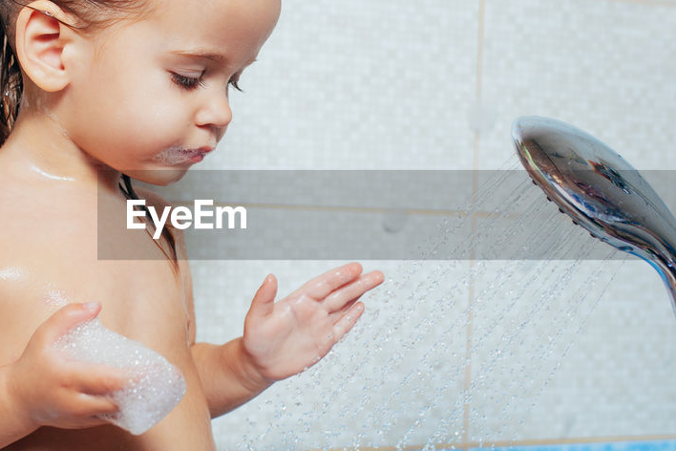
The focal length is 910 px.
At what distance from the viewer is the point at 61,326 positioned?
58 centimetres

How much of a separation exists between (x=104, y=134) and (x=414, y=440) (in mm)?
607

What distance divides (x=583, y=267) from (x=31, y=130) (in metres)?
0.76

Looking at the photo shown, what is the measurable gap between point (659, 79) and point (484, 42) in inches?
10.6

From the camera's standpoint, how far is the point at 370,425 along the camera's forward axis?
112cm

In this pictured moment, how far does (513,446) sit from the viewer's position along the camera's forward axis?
1203 mm

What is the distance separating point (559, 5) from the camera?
3.96ft

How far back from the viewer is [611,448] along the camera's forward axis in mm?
1260

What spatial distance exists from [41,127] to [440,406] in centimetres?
63

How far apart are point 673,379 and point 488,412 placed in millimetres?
297

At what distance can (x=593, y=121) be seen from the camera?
4.03 feet

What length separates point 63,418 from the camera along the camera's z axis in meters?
0.59

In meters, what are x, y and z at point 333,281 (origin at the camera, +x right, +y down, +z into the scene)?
(0.00, 0.05, 0.86)

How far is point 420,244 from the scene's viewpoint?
115 cm

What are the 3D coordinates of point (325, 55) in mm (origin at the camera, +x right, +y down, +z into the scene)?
(-16, -203, 1095)

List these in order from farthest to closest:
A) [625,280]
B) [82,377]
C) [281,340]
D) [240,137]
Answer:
1. [625,280]
2. [240,137]
3. [281,340]
4. [82,377]

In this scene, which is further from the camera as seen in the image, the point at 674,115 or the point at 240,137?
the point at 674,115

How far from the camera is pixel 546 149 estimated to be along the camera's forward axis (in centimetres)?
62

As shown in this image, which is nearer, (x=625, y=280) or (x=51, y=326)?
(x=51, y=326)

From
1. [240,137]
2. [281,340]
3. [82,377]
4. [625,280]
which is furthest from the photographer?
[625,280]

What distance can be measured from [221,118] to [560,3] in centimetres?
65

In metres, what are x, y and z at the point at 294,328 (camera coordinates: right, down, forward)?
(-0.04, 0.10, 0.85)

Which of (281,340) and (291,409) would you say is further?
(291,409)
